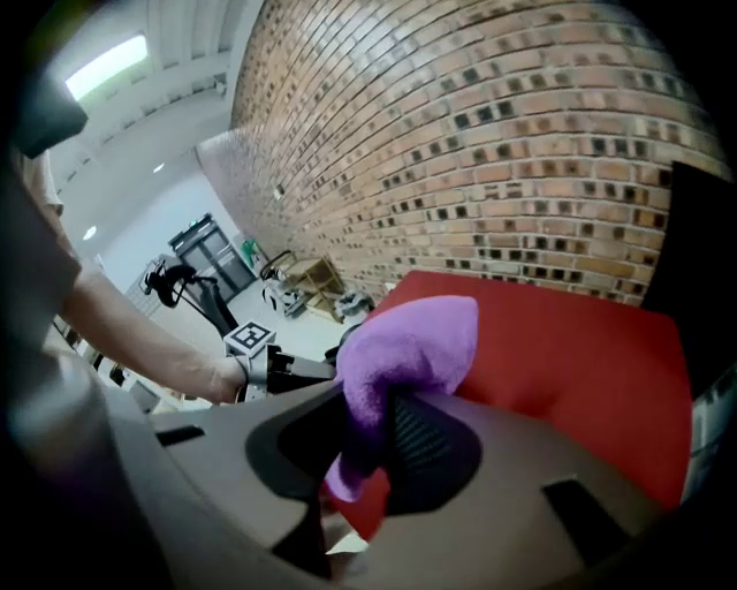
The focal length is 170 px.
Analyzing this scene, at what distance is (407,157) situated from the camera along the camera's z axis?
55.5 centimetres

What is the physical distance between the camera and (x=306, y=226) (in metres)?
1.502

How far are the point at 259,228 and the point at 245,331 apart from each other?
3422mm

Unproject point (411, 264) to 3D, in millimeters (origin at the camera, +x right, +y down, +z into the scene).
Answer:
(249, -157, 944)

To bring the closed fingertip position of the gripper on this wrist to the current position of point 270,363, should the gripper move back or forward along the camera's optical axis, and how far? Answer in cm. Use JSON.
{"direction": "forward", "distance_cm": 12.7}

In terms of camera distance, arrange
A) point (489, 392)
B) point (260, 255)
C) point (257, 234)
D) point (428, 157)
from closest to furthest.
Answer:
point (489, 392), point (428, 157), point (257, 234), point (260, 255)

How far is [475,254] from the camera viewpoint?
0.640 meters

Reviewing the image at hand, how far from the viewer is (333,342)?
1.647 meters

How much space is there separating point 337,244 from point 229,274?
19.101ft

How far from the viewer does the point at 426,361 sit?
0.301 ft

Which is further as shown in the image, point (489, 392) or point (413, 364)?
point (489, 392)

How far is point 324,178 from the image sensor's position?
3.033ft

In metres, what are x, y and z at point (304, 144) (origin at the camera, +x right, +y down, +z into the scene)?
(-0.373, -0.881, 0.811)

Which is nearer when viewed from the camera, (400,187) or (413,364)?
(413,364)

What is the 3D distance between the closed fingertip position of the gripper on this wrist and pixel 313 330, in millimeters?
1964

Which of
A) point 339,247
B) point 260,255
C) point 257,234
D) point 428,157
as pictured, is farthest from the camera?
point 260,255

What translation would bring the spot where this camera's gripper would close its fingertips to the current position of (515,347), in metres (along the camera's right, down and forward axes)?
(0.288, 0.051, 0.155)

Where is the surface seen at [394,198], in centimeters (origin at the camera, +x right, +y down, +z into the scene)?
(12.5, -43.0, 73.3)

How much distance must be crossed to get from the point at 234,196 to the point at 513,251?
14.306ft

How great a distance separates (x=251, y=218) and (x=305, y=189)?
2566 millimetres

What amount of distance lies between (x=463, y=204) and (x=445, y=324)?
0.639 m

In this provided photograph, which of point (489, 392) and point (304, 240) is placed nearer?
point (489, 392)

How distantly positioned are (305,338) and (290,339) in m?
0.258

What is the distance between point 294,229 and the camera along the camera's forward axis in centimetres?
176.3

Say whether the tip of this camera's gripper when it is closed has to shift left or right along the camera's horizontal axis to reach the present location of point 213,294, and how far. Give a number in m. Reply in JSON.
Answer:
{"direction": "left", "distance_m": 0.491}

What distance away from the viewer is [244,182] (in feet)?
6.140

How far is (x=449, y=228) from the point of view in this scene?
0.650 metres
